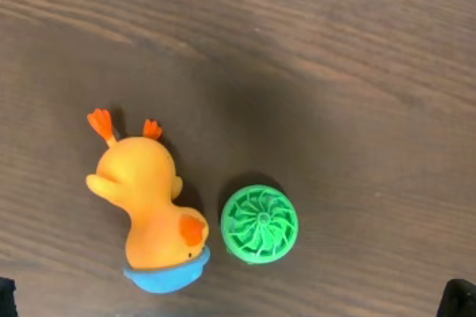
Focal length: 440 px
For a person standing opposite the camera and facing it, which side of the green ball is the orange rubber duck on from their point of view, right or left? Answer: right
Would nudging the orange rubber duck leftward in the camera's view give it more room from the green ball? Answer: yes
